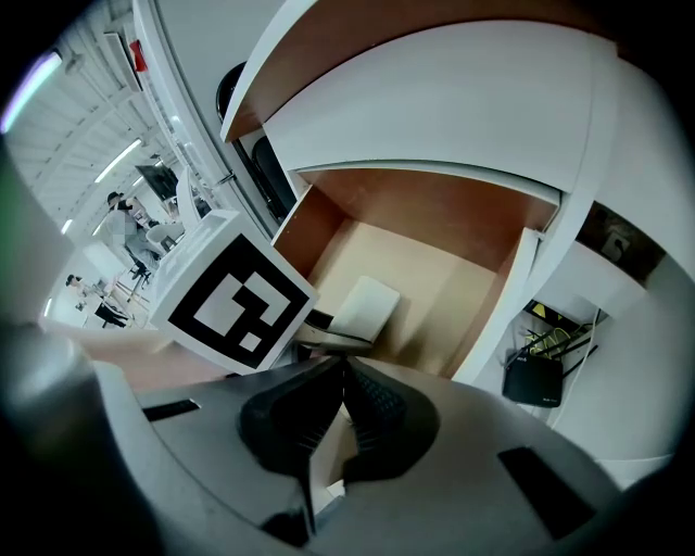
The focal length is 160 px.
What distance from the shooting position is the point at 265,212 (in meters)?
0.485

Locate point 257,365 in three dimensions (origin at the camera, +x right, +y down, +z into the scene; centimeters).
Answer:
(-4.9, 5.0, 7.8)

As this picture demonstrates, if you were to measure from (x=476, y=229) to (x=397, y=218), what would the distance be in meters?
0.098

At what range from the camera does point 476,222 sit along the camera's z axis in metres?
0.115

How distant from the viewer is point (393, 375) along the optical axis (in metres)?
0.077

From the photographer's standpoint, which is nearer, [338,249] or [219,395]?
[219,395]

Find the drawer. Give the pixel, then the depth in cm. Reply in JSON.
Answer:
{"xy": [434, 272], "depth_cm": 20.0}

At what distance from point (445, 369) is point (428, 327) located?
54 mm

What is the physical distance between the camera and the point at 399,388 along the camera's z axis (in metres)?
0.064

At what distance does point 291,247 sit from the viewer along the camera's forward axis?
0.901 feet

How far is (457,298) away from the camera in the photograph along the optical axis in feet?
0.576

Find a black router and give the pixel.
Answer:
(532, 380)

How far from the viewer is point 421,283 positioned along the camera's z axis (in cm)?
20.5

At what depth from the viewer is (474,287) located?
0.168 metres

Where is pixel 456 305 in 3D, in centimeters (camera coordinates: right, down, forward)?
(13.2, 3.7, 17.4)

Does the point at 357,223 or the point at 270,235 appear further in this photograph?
the point at 270,235

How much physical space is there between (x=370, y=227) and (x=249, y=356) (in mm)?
259

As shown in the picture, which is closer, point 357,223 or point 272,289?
point 272,289

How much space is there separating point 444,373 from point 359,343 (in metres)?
0.107
